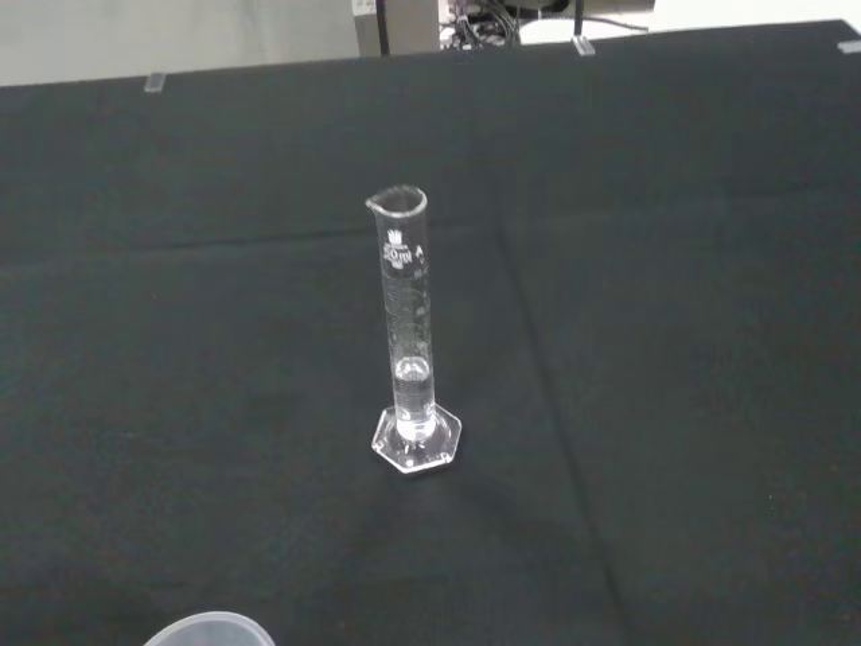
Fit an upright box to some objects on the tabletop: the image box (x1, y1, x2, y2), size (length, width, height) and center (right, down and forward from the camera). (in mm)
1. glass graduated cylinder: [377, 188, 436, 443], [25, 24, 194], [-11, 11, 490] mm

